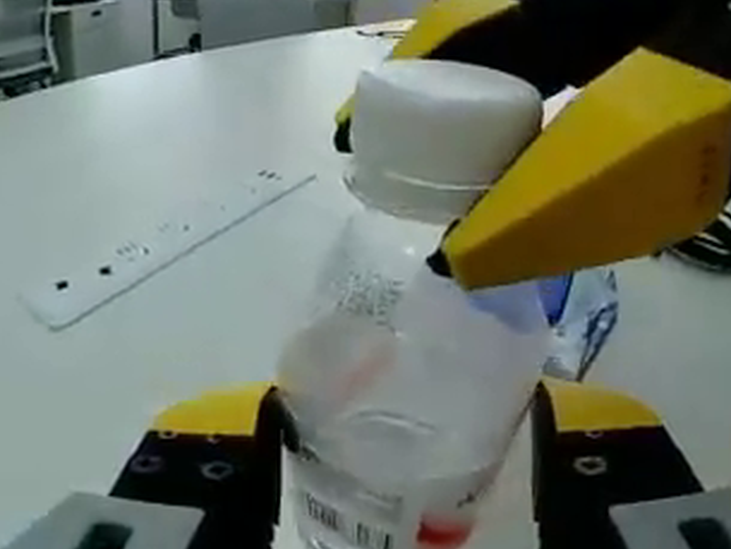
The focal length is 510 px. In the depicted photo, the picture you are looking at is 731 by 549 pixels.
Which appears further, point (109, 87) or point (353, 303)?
point (109, 87)

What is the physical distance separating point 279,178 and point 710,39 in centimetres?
42.9

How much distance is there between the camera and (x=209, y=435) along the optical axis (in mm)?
94

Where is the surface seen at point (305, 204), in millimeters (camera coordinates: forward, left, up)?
(420, 51, 58)

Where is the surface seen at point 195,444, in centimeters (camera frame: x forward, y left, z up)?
(9.0, 3.2, -3.4)

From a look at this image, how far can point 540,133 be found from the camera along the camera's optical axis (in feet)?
0.258

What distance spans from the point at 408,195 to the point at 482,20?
4.9 cm

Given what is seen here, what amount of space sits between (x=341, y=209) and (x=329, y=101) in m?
0.345

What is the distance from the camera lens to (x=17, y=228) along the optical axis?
13.69 inches

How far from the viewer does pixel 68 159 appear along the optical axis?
469 mm

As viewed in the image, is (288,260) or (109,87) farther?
(109,87)

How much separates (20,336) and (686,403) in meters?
0.382

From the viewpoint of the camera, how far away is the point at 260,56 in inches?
38.91

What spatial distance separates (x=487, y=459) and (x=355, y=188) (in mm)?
60

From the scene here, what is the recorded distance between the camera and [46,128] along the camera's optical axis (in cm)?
54.9

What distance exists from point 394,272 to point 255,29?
66.00 inches

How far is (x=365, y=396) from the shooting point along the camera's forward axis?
0.291 feet

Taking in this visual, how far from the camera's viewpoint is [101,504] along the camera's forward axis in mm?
66

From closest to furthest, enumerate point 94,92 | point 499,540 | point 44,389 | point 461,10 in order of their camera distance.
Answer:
point 461,10, point 499,540, point 44,389, point 94,92

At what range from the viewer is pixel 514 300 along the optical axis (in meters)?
0.087

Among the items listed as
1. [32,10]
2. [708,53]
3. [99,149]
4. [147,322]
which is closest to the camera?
[708,53]

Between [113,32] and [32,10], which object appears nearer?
[32,10]

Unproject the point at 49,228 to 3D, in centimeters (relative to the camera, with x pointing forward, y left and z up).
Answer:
(35.2, 25.7, 2.3)
